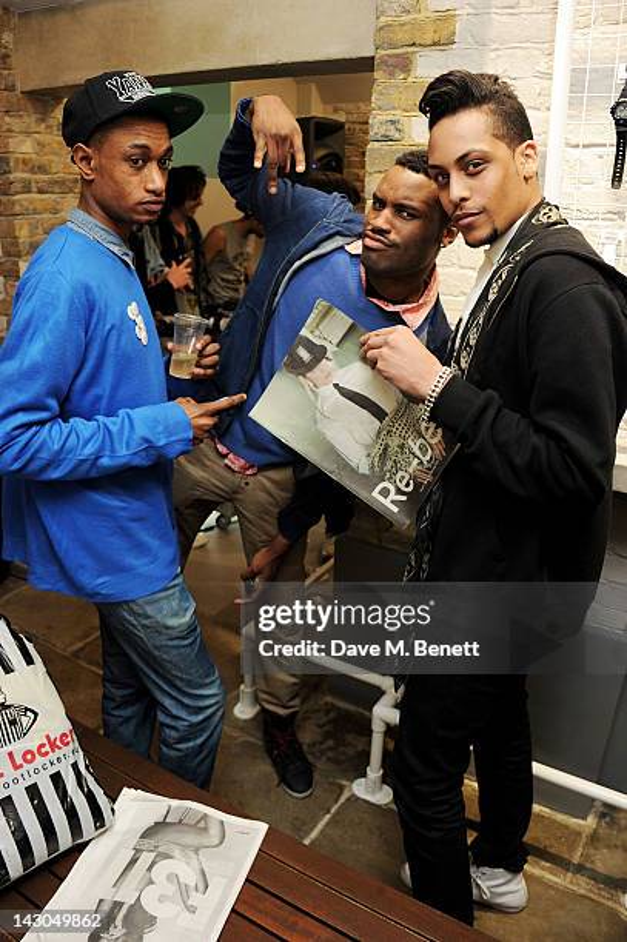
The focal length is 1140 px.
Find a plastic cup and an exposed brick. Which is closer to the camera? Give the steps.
Plastic cup: pixel (185, 344), depth ≈ 213.7 cm
Exposed brick: pixel (416, 31), depth ≈ 247.7 cm
Comparison: 213.7 < 247.7
Answer: plastic cup
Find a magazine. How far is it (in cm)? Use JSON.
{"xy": [353, 419], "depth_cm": 200.8}
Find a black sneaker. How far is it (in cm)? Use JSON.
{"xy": [287, 754], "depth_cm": 266.2}
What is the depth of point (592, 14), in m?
2.262
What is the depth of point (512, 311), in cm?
176.2
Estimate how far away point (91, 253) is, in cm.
192.5
